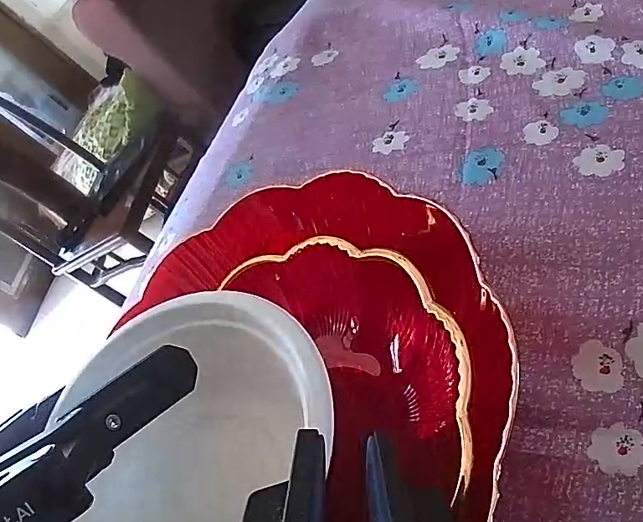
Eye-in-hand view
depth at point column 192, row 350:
19 centimetres
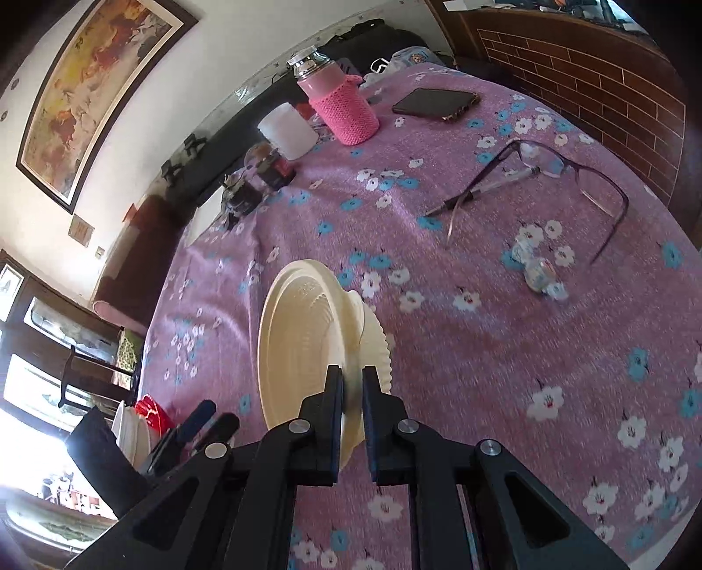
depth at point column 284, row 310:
18 centimetres
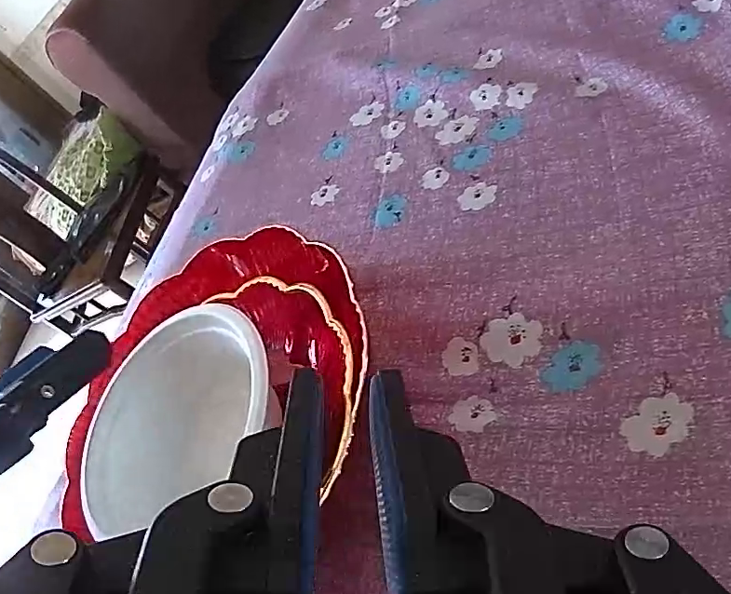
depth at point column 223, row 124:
50 centimetres
